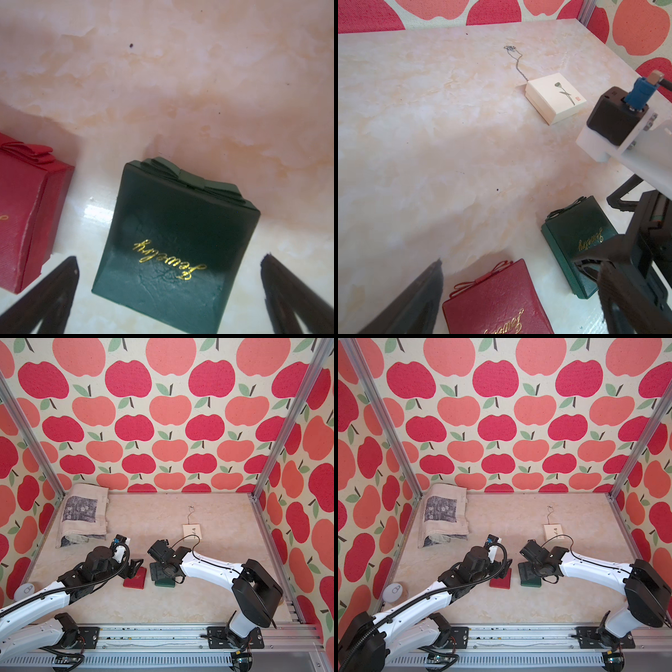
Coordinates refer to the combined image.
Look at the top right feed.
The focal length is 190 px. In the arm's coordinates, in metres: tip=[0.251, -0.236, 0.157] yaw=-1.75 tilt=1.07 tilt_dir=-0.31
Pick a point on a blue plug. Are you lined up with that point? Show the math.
Blue plug: at (639, 92)
Going straight down, the gripper lands at: (496, 281)
Gap right in the picture ≈ 0.065 m
Gap up in the picture ≈ 0.087 m
Picture right, in the arm's axes = (cos(yaw), sin(yaw)) = (cos(-1.75), sin(-1.75)) = (-0.178, -0.984)
Picture up, in the arm's axes = (-sin(yaw), cos(yaw)) = (0.984, -0.178)
Move = gap right × picture right + gap up × picture up = 0.065 × (-0.178, -0.984) + 0.087 × (0.984, -0.178) = (0.074, -0.079) m
New position = tip + move = (0.251, -0.236) + (0.074, -0.079) = (0.325, -0.315) m
Length of the move = √(0.074² + (-0.079)²) = 0.108 m
Lined up (within 0.02 m)? 0.108 ≥ 0.02, so no
